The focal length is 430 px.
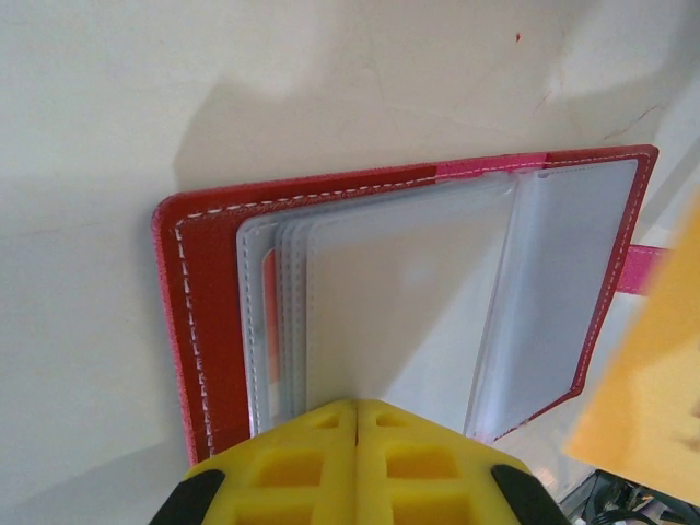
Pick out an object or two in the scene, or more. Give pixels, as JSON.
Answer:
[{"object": "yellow-orange credit card", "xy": [645, 394]}]

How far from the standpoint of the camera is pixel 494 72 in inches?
3.85

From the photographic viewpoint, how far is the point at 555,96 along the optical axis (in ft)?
0.376

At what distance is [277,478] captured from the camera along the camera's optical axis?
0.072 metres

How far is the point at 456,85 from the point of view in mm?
93

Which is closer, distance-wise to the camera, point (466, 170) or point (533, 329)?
point (466, 170)

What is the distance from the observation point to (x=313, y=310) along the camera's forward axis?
0.078 m

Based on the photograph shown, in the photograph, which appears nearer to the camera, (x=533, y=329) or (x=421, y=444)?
(x=421, y=444)

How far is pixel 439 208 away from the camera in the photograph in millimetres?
89

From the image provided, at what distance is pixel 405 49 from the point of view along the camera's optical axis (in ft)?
0.268

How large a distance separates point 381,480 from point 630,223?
0.457ft

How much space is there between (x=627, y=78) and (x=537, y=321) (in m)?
0.081

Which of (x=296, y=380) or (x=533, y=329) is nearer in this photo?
(x=296, y=380)

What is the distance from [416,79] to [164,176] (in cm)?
5.2

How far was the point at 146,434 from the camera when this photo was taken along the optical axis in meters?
0.078

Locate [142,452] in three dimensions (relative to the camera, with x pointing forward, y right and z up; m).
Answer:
(0.079, -0.039, -0.035)

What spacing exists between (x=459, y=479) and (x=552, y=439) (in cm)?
18.6

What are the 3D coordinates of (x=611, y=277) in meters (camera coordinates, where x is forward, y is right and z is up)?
(0.160, 0.098, -0.006)
